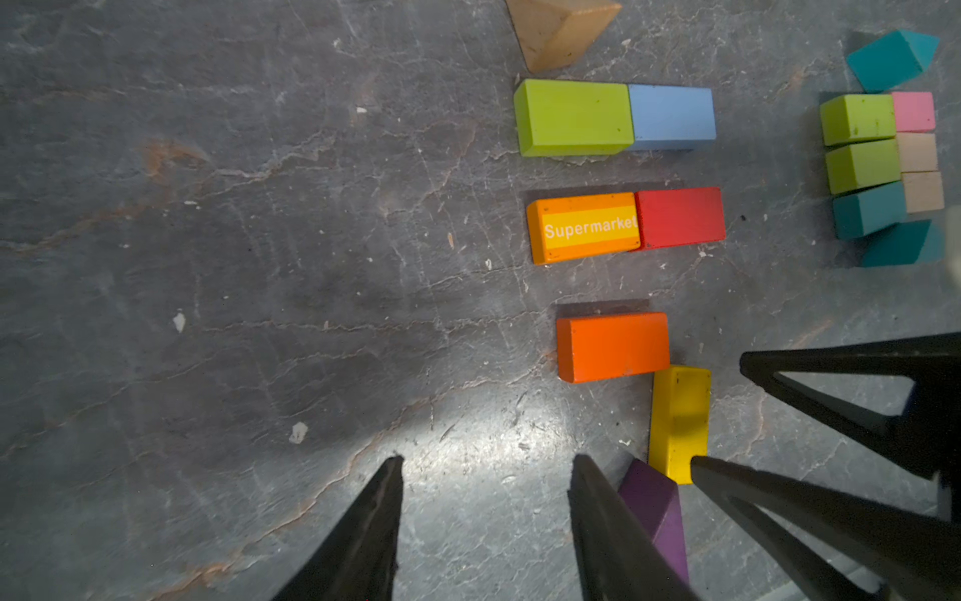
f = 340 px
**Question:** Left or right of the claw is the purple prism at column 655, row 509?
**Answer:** right

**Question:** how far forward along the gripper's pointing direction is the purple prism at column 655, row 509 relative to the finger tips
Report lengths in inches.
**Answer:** roughly 1.7 inches

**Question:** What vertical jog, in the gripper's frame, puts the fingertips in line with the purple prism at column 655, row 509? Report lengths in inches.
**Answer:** down by 3.2 inches

